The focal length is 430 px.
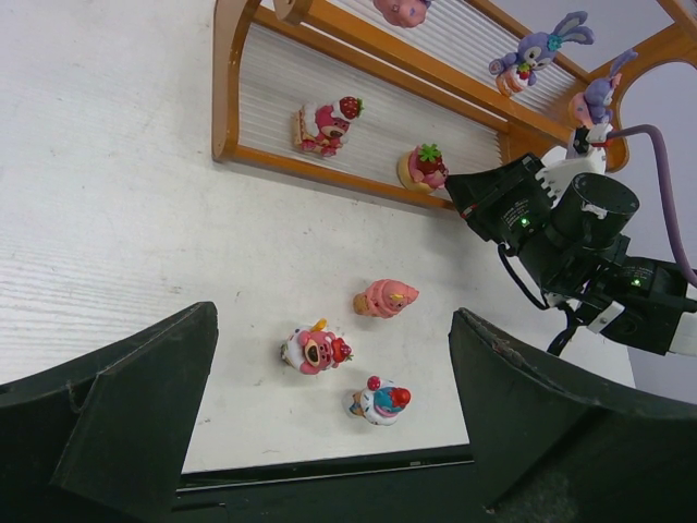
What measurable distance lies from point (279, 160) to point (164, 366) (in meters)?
0.320

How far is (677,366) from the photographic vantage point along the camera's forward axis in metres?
0.763

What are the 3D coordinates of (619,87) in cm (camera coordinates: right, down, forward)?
(35.8, -23.4, 55.5)

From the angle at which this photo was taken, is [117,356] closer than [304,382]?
Yes

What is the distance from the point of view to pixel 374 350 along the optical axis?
444 mm

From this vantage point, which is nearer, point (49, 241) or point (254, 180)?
point (49, 241)

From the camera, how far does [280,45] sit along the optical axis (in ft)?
1.555

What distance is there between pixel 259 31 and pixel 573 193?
36.1 centimetres

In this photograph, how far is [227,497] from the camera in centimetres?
32.6

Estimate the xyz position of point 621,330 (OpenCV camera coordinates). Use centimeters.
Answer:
(24.8, 5.8, 38.2)

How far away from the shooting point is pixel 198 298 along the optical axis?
1.159 ft

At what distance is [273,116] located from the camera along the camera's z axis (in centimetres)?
44.5

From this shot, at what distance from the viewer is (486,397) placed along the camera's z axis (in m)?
0.109

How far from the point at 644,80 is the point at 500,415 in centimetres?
111.5

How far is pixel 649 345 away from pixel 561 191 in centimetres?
17.7

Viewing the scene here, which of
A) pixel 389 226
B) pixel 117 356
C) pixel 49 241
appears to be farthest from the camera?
pixel 389 226

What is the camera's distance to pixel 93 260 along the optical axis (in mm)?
314

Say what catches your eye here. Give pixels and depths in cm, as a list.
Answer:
- pink bear cake [317, 349]: 33.2 cm
- blue-and-white cupcake [381, 402]: 35.9 cm
- pink swirl cupcake [383, 298]: 39.9 cm
